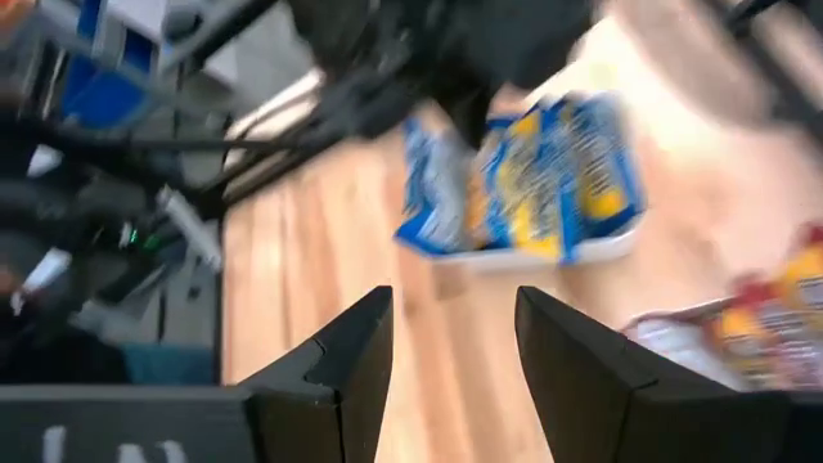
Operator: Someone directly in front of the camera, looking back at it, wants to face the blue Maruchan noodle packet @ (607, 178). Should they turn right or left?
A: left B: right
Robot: A
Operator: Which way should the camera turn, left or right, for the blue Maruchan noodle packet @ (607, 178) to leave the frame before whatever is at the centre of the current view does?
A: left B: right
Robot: A
